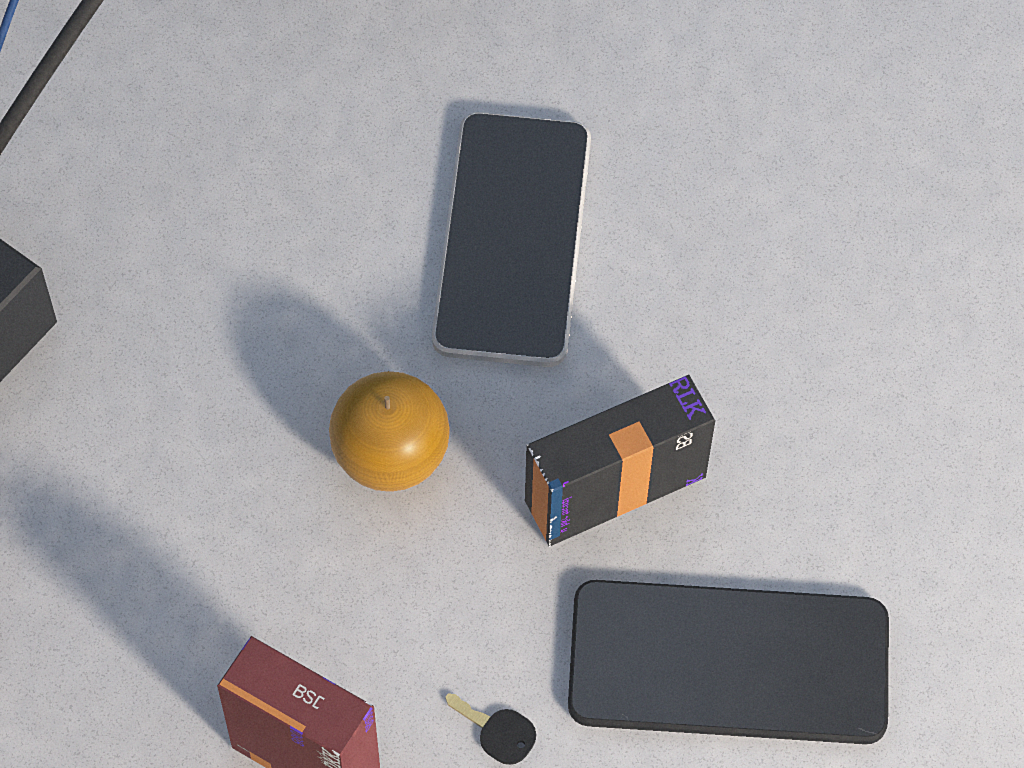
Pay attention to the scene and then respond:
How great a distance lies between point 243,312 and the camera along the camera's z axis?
1.489m

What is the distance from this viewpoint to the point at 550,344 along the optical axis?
4.831 feet

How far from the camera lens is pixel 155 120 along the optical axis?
1.540m

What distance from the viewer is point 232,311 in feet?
4.884

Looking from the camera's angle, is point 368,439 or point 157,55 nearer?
point 368,439

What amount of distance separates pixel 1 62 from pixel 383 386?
312 millimetres

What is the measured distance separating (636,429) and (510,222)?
17.1 centimetres

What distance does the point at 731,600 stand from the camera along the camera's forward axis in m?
1.411

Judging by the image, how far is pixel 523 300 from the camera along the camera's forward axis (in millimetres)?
1484

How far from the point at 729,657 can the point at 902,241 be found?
10.13 inches

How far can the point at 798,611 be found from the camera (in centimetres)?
140.8

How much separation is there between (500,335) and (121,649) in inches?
9.90

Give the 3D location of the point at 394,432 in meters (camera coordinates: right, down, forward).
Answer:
(-0.057, 0.024, 1.400)

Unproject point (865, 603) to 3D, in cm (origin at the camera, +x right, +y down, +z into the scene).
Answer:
(17.4, 10.8, 141.1)

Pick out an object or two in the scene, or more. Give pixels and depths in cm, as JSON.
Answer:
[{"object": "phone", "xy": [729, 662], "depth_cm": 139.6}, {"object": "key", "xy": [499, 731], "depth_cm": 138.5}]

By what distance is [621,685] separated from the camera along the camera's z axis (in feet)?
4.562

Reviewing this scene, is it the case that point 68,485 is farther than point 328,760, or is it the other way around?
point 68,485

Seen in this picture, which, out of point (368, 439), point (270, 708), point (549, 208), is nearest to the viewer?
point (270, 708)
